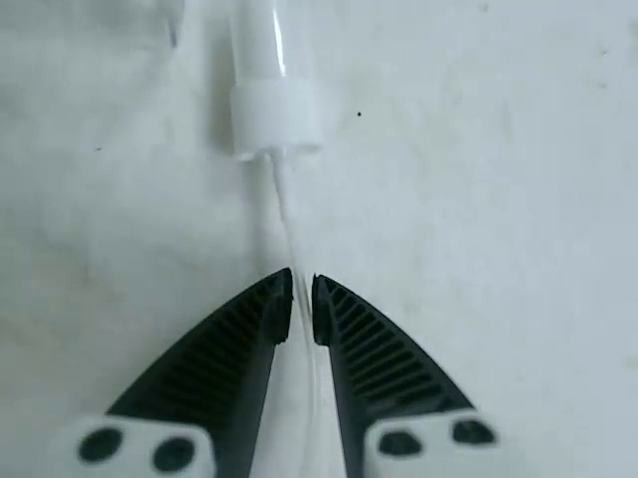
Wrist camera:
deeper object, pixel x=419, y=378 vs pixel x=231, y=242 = pixel x=231, y=242
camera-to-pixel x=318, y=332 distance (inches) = 4.8
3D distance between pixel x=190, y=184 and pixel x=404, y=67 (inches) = 3.1
